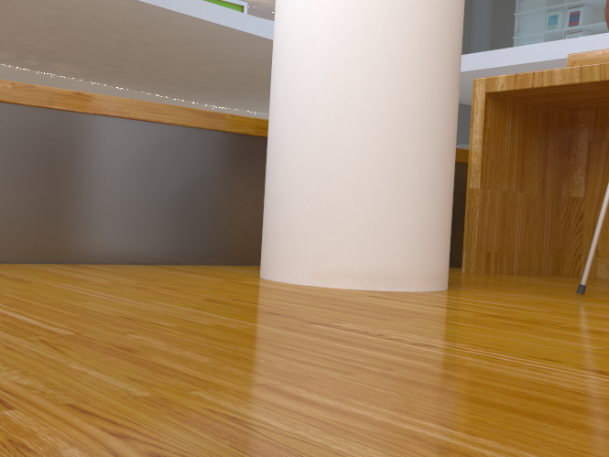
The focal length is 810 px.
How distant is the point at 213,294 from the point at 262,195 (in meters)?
0.91

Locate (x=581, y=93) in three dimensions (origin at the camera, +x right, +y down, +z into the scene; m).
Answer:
(0.82, -0.40, 2.43)

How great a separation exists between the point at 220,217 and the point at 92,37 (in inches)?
364

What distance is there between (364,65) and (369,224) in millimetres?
325

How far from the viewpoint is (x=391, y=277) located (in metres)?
1.67

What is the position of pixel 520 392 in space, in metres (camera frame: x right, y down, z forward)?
(0.19, 0.14, 0.71)

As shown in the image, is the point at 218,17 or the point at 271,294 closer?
the point at 271,294

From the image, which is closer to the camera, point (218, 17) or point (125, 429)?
point (125, 429)

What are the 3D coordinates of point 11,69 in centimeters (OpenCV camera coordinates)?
(-462, -251, 1262)

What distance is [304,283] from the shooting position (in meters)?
1.70

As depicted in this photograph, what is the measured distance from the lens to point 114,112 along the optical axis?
1963 mm

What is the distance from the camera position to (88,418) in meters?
0.53

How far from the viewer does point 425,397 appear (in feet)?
2.18

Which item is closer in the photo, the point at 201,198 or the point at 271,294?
the point at 271,294

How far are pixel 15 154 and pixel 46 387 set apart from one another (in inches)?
52.2

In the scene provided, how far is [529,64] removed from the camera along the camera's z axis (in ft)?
32.4

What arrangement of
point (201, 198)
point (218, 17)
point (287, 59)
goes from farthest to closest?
point (218, 17) > point (201, 198) > point (287, 59)

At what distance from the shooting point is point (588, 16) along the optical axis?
933 cm

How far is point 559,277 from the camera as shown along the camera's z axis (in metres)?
2.55

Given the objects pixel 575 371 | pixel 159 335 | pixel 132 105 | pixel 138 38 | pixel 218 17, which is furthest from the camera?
pixel 138 38

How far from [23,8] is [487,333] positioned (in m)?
9.63

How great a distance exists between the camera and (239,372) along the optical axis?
0.72 metres

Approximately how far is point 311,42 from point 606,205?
75 cm
